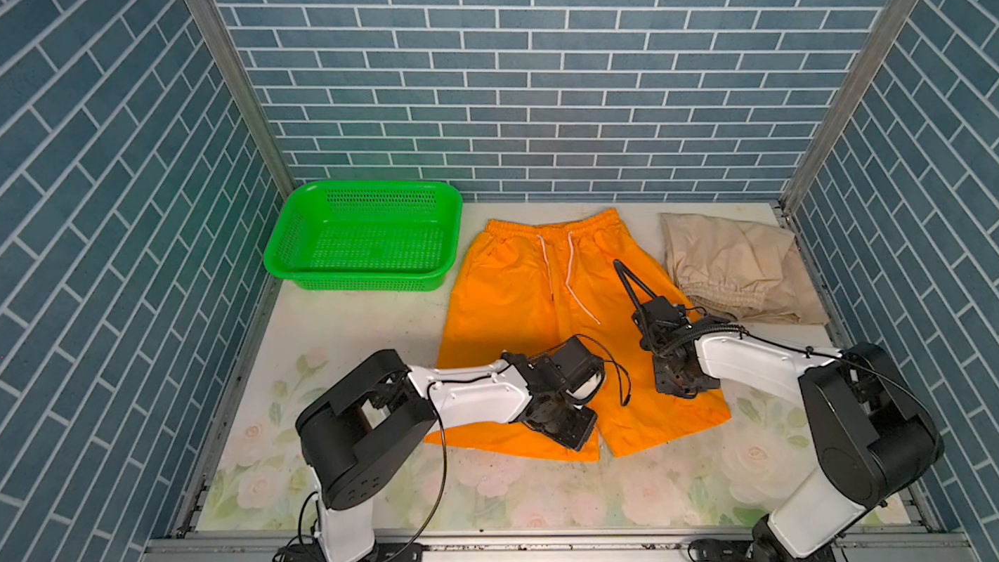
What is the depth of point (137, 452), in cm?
75.4
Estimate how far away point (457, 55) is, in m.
0.992
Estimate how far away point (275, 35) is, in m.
0.967
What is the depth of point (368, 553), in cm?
64.7
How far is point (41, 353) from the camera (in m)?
0.603
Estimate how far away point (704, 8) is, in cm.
92.6
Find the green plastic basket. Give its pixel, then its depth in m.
(338, 236), 1.182 m
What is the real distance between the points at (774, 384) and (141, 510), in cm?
90.1
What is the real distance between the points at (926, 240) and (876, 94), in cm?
31.2
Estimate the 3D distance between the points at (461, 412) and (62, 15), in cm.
69.0
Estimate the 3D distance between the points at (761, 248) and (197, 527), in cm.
113.6
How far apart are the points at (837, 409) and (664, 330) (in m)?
0.302
